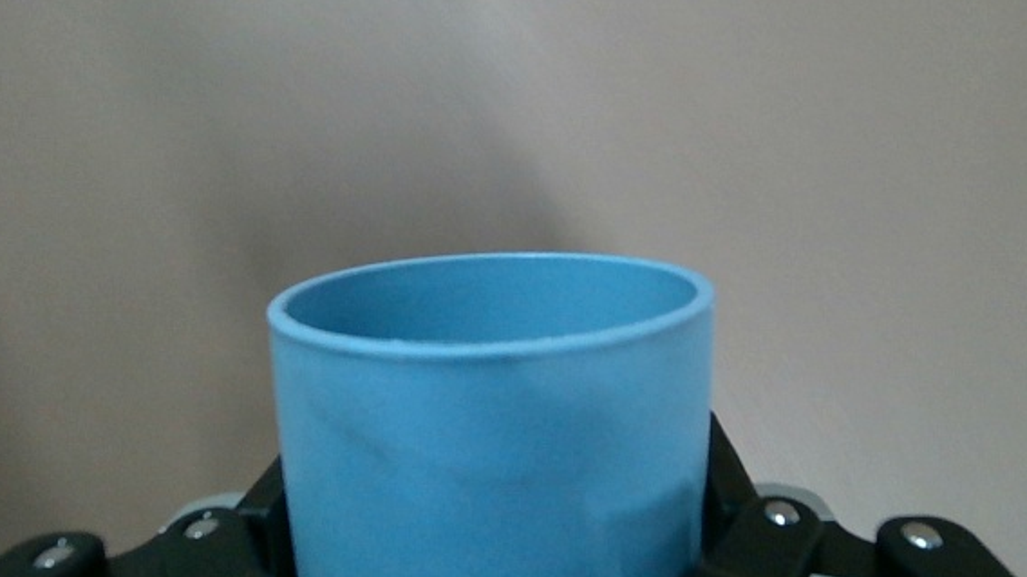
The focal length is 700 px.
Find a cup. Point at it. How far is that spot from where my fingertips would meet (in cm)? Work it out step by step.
Where the fingertips would meet: at (515, 463), depth ≈ 16.4 cm
Cup: at (494, 415), depth ≈ 9.0 cm
Ahead = object depth - fingertip depth = 9.0 - 16.4 = -7.4 cm
Right of the fingertips ≈ 0.2 cm
Down from the fingertips ≈ -3.3 cm
Straight-line distance = √(ahead² + right² + down²) = √((-7.4)² + 0.2² + (-3.3)²) = 8.1 cm
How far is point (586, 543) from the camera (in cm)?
9.7
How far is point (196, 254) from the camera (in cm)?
23.3
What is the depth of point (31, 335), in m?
0.229
